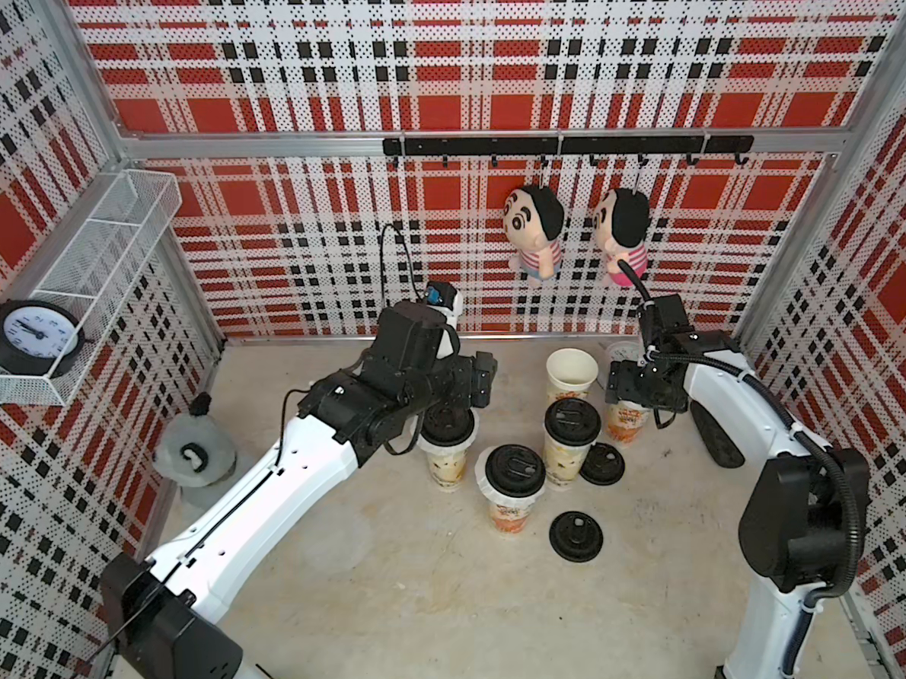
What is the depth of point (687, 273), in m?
1.164
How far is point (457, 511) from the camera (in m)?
0.978
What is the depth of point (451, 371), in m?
0.665
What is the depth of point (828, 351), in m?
1.005
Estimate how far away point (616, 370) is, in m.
0.893
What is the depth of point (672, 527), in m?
0.951
